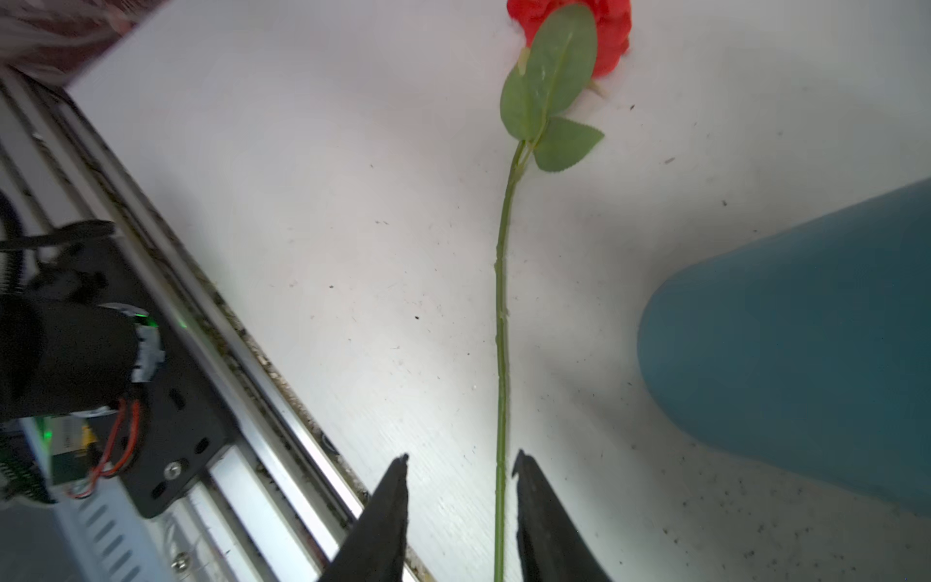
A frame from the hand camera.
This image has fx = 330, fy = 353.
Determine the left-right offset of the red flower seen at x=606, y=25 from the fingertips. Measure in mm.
right: 100 millimeters

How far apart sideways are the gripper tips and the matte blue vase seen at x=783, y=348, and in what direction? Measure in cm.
right: 10.1 centimeters

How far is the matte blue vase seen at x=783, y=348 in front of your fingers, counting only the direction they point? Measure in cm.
roughly 2.0 centimeters

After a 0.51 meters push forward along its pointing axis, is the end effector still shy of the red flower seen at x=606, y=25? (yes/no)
no

